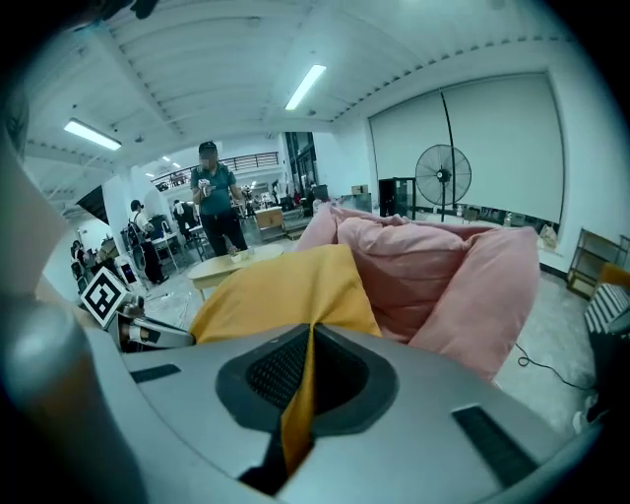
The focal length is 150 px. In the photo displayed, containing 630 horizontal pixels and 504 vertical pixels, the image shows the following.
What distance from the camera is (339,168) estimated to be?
3978mm

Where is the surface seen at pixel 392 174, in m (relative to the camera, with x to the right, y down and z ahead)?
(1.713, -1.639, 2.801)

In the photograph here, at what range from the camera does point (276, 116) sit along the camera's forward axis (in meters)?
2.68

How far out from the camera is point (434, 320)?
20.2 cm

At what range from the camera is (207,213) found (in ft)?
4.81

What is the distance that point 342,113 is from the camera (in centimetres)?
298.1

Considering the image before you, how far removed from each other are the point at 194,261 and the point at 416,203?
4.95 m

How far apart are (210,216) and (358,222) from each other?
1.70m

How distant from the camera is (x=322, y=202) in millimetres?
3990

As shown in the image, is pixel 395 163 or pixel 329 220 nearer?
pixel 329 220

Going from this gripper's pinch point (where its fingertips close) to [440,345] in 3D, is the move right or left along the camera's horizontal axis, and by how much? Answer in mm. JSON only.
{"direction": "right", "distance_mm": 189}

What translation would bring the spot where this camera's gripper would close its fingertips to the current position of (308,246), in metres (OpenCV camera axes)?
(-0.009, -0.068, 0.447)

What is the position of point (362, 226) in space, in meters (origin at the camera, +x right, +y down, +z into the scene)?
(0.146, -0.070, 0.421)

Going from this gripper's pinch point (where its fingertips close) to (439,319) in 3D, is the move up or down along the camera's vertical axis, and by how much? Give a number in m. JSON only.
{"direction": "down", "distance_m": 0.060}

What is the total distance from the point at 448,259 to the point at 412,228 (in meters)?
0.10

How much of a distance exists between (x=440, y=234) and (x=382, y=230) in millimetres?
140

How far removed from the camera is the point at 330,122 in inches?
133.83

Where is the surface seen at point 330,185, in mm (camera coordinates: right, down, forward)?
(572, -2133, 4644)

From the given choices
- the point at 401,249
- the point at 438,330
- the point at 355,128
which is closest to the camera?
the point at 438,330

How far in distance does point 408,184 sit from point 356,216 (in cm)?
248.6

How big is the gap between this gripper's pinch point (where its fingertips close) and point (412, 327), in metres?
0.29

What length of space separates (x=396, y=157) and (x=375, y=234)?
327.6 cm

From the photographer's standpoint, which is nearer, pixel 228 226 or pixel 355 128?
pixel 228 226

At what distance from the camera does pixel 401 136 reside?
7.420ft

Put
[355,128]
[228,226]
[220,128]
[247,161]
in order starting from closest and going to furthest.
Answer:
1. [228,226]
2. [220,128]
3. [355,128]
4. [247,161]

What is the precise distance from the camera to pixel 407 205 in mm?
2332

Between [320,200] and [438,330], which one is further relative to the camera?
[320,200]
